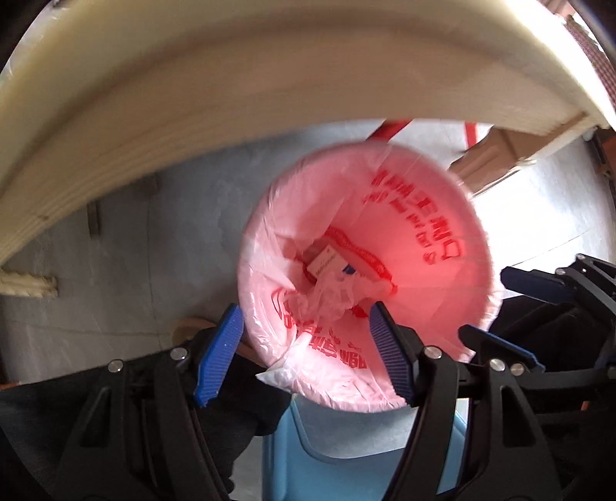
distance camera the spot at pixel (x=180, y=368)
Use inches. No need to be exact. About 3 inches
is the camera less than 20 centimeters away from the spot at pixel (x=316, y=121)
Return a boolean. True
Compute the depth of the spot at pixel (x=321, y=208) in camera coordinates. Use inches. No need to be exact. About 12 inches
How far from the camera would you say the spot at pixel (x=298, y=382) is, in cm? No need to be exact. About 17 centimeters
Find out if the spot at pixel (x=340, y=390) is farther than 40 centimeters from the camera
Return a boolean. False
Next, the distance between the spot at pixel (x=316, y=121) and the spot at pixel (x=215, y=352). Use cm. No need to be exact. About 13 centimeters
